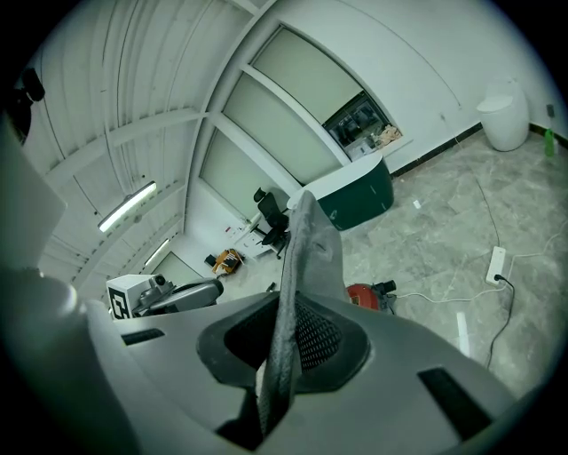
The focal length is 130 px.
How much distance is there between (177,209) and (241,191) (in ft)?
8.923

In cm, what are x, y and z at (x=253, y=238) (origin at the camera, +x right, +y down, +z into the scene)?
(-63.8, 20.2, 274.6)

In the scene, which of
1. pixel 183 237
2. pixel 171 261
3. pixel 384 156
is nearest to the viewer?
pixel 384 156

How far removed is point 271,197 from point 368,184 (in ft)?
5.331

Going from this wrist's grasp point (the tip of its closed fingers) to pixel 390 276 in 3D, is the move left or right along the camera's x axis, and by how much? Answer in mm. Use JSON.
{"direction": "right", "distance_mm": 790}

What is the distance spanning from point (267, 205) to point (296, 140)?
3.981ft

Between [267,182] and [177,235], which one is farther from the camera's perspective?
[177,235]

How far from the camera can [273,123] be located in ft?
5.700

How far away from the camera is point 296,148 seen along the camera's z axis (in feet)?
6.240

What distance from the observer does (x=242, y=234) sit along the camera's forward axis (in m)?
2.790

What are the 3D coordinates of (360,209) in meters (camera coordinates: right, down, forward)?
(0.817, -0.209, 1.316)

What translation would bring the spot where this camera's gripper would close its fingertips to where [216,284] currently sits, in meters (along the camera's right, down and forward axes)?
(-0.091, 0.029, 0.071)

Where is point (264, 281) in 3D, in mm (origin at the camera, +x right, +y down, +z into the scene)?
(-337, 919, 2262)

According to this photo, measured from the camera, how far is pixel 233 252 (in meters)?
4.363

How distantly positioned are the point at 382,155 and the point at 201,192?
376.1 cm

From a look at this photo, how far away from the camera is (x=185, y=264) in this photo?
185.49 inches

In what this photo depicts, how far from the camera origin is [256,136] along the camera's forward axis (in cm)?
195.8

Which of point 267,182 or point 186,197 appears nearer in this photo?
point 267,182

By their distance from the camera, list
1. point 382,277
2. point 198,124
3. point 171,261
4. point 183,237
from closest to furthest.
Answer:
point 382,277 < point 198,124 < point 171,261 < point 183,237

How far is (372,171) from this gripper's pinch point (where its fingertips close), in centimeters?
134.1

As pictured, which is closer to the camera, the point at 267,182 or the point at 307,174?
the point at 307,174

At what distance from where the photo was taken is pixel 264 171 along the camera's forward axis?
7.155 feet

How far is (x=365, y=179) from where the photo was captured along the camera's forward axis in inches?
42.47

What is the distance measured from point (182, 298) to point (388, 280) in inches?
45.22

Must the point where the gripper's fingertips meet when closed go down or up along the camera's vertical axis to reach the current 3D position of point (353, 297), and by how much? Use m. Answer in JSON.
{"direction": "down", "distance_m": 0.253}

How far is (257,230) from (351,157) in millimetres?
2012

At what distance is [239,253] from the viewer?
4.371 m
